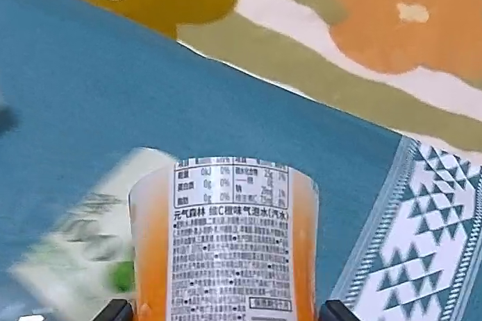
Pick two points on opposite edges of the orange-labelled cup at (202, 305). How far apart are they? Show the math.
Actual span ~ 4.2 cm
Edges: (136, 304), (316, 307)
Span in pixels = sqrt((316 - 136)**2 + (307 - 304)**2) = 180 px
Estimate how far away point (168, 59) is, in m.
0.335
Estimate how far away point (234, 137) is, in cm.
30.0
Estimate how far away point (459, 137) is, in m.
0.512
